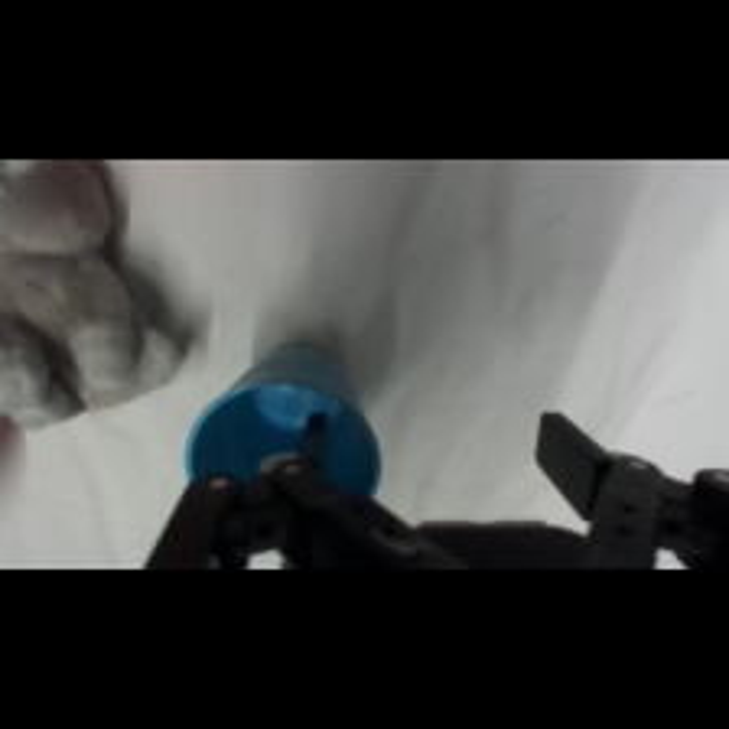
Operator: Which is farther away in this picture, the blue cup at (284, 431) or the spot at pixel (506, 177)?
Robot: The blue cup at (284, 431).
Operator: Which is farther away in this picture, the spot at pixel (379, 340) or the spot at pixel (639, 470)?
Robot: The spot at pixel (379, 340).
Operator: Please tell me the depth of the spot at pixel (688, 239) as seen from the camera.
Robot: Approximately 216 mm.
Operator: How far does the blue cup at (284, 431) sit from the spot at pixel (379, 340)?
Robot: Approximately 79 mm.
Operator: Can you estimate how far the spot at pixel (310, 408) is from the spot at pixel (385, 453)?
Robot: Approximately 57 mm.
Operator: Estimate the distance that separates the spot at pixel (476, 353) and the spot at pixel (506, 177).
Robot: Approximately 94 mm.
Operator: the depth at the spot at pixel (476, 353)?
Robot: Approximately 231 mm.
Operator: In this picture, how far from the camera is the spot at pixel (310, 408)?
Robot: Approximately 236 mm.
